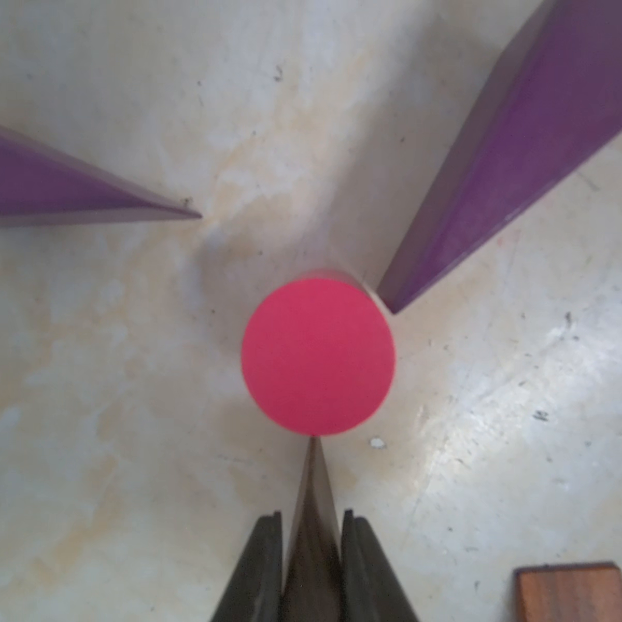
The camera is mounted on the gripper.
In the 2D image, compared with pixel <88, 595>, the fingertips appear higher.
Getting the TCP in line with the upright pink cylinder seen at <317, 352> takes 3 mm to the right and 55 mm up.
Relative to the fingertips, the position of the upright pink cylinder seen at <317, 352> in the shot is higher.
